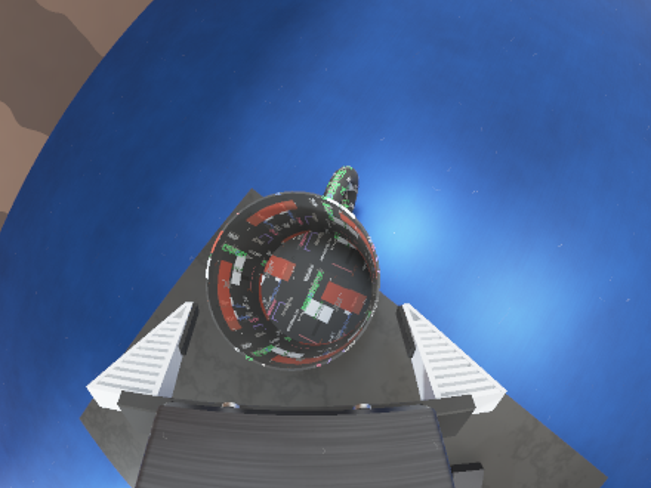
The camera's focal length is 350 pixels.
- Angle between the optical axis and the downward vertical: 14 deg
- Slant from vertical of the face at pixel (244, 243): 4 deg
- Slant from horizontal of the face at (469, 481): 0 deg
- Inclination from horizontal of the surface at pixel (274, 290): 0 deg
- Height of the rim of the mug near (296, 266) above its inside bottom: 7 cm
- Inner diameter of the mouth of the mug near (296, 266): 9 cm
